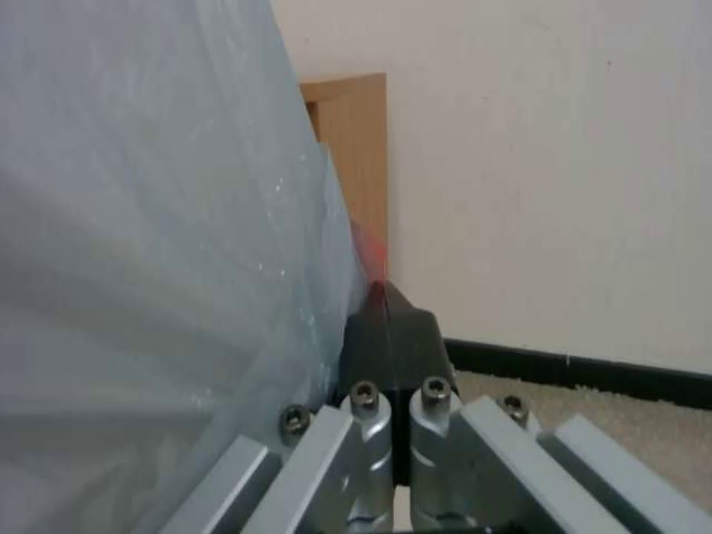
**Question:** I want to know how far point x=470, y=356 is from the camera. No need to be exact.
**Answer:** Maybe 79 centimetres.

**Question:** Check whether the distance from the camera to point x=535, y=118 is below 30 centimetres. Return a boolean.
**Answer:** false

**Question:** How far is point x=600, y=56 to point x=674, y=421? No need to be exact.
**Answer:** Best guess: 53 centimetres.

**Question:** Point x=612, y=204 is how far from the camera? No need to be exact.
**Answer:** Estimated at 62 centimetres.

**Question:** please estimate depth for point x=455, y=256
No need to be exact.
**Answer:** 72 centimetres from the camera.

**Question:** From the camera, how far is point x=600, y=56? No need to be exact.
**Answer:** Looks like 56 centimetres.

